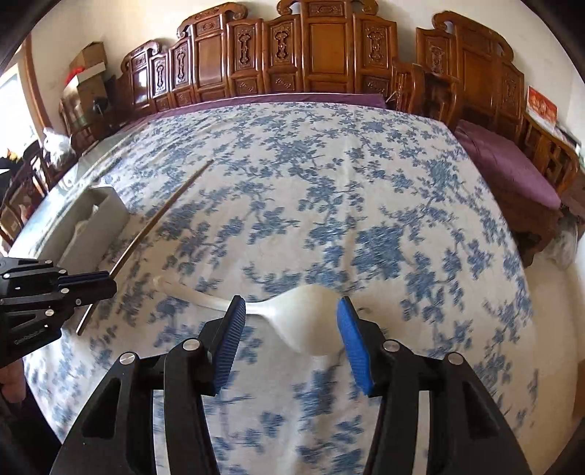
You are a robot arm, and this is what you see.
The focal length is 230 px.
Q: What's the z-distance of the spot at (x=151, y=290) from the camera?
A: 191 mm
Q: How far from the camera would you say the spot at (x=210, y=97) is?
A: 1107 mm
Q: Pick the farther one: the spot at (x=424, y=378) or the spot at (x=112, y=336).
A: The spot at (x=112, y=336)
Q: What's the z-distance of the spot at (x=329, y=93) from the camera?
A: 907 mm
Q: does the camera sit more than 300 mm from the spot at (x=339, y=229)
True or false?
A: False
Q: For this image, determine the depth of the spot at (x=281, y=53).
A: 859 mm
